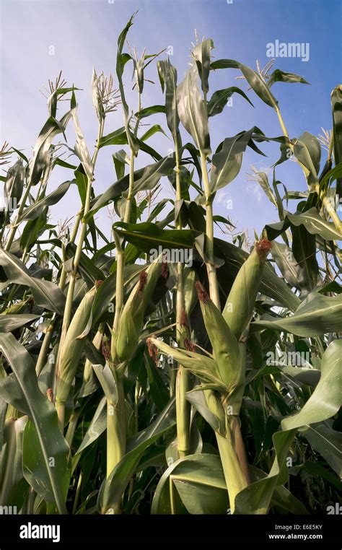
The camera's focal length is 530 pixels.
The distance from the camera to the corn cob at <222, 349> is 100.8 cm.
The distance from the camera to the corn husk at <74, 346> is 117.7 cm.
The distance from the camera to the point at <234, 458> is 99.4 cm.
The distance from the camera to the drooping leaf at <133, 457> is 104.1 cm.
